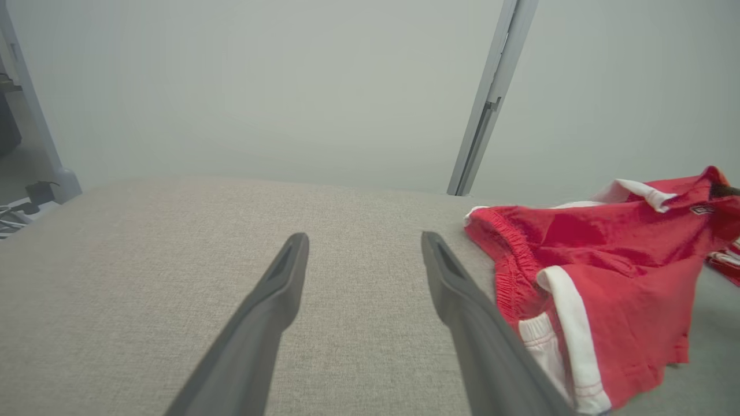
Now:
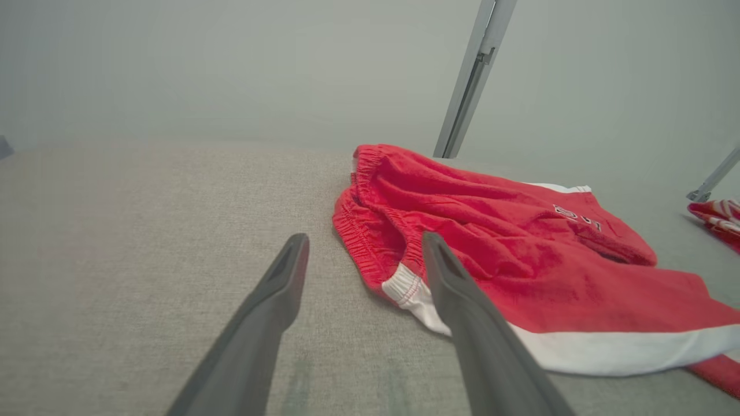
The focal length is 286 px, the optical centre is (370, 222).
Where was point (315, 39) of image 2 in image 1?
[342, 93]
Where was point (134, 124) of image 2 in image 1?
[185, 163]
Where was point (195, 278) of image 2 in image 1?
[252, 289]
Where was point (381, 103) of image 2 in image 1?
[398, 145]
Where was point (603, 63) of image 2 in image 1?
[605, 107]
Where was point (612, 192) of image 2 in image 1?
hidden
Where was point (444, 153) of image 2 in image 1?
[457, 190]
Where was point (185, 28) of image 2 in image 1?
[234, 85]
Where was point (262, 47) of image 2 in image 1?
[297, 100]
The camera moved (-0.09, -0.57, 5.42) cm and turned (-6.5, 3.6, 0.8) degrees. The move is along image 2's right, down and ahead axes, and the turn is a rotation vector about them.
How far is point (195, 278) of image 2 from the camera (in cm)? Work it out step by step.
Same point in image 1: (252, 289)
Lens distortion: small
Without the rotation = (252, 289) rotated by (6.5, -3.6, -0.8) degrees = (234, 259)
Disparity in x = 234 - 195 = 39 px
Pixels from centre = 234 - 370 = -136 px
Depth = (focal length * move right - pixels from centre * move ahead) / disparity = (286 * (-0.09) - (-136) * 5.42) / 39 = (-25.74 - (-737.12)) / 39 = 711.38 / 39 = 18.2 cm
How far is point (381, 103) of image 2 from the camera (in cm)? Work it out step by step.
Same point in image 1: (398, 145)
Lens distortion: small
Without the rotation = (398, 145) rotated by (6.5, -3.6, -0.8) degrees = (379, 109)
Disparity in y = 109 - 103 = 6 px, too small to triangulate
Depth by eye ≈ 63.3 cm
